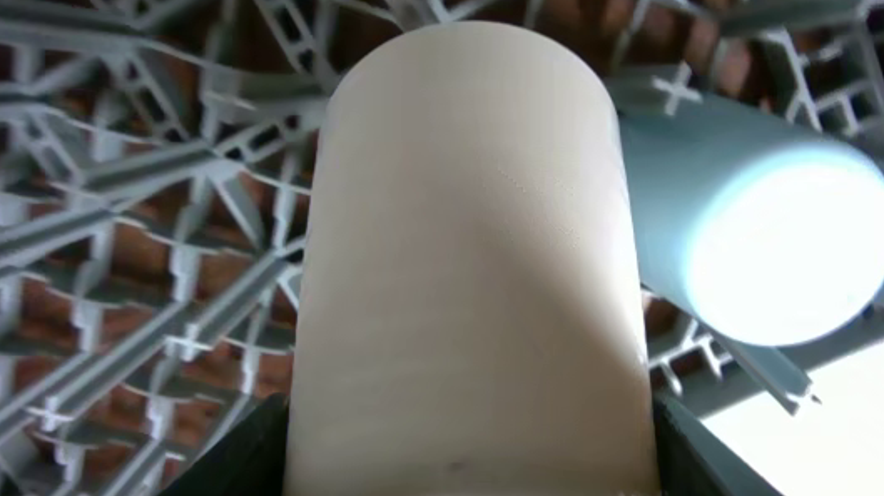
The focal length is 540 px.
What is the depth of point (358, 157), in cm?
9.3
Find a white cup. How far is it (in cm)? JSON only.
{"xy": [465, 246], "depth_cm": 7.9}
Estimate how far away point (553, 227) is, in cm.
8.3
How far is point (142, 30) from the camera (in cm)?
21.3
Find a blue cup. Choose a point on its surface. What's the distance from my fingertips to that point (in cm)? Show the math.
Where the fingertips would meet: at (466, 426), depth ≈ 9.5 cm
Blue cup: at (774, 246), depth ≈ 13.8 cm
Forward = object depth − fingertip depth = 13.8 − 9.5 = 4.3 cm
Right of the fingertips ≈ 7.8 cm
Down from the fingertips ≈ -3.0 cm
Straight-line distance = √(forward² + right² + down²) = √(4.3² + 7.8² + (-3.0)²) = 9.4 cm
